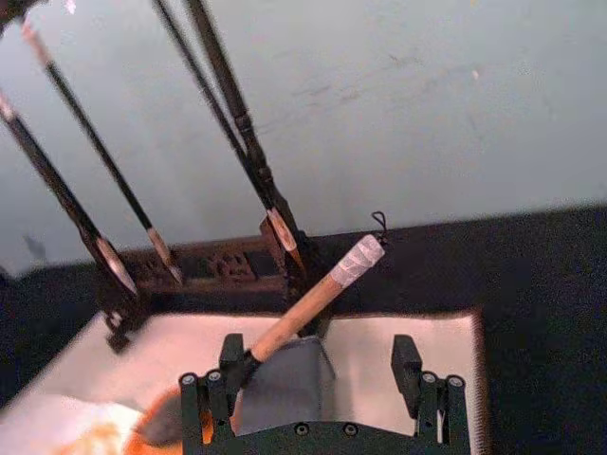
Distance of pixel x=518, y=335 from the lens?
=> about 27.6 centimeters
quick q: pixel x=186, y=227 under 30 centimeters from the cam? (Y/N)
=> N
Between pixel x=469, y=330 and pixel x=453, y=240, what's the distance?
=> about 12.6 centimeters
Between pixel x=373, y=118 and pixel x=468, y=401, what's the distance?
=> about 27.7 centimeters
